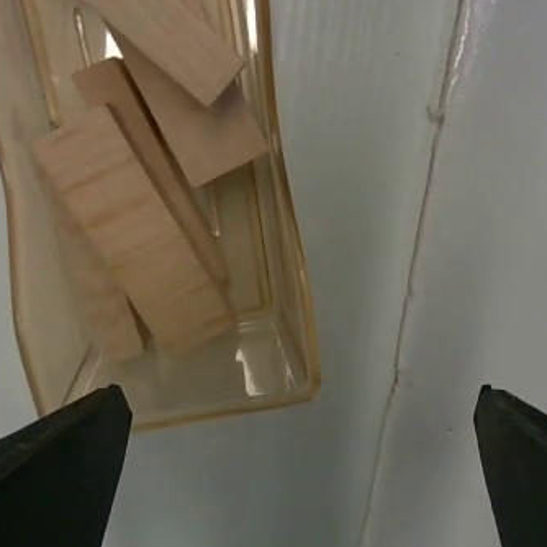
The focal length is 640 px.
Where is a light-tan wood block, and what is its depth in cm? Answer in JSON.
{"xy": [89, 162], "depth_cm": 17.8}
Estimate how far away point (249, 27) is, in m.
0.209
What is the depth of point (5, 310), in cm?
22.7
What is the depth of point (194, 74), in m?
0.149
